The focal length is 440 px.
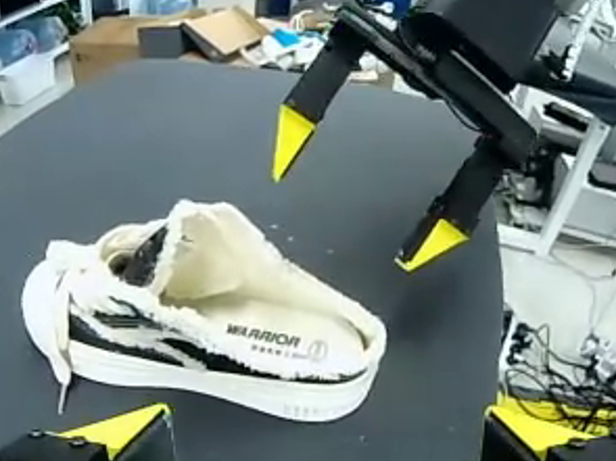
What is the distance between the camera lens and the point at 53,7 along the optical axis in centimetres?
278.8

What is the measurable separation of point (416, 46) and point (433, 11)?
0.022 m

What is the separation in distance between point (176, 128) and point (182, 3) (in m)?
3.454

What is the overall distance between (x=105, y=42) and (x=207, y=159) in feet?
4.760

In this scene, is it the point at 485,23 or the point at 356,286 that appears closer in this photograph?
the point at 485,23

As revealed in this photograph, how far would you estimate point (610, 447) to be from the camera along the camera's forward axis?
6.5 cm

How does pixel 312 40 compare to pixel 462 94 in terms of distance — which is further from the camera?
pixel 312 40

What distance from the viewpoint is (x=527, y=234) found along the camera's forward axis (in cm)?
157.2

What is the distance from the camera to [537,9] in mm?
200

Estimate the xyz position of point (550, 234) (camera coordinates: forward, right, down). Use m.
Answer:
(1.510, 0.924, 0.005)

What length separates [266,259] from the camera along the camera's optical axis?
0.894ft

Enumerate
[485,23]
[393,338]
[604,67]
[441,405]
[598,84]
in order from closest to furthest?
[485,23]
[441,405]
[393,338]
[598,84]
[604,67]

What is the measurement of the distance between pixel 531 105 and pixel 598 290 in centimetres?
113.7

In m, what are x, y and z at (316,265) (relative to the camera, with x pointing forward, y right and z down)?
(0.375, 0.007, 0.030)

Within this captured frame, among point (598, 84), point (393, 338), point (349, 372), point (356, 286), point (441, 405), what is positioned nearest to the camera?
point (349, 372)

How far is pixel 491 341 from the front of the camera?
0.322m

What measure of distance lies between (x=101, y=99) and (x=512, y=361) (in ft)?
4.102

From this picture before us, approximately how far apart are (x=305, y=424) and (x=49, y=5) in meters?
3.610

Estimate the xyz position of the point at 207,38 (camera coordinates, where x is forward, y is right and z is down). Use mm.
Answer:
(1380, -345, -657)

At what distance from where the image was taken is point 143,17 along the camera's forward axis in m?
1.745

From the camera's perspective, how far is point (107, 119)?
57.5cm

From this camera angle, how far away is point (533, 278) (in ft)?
4.860

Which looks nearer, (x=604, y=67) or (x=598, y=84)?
(x=598, y=84)
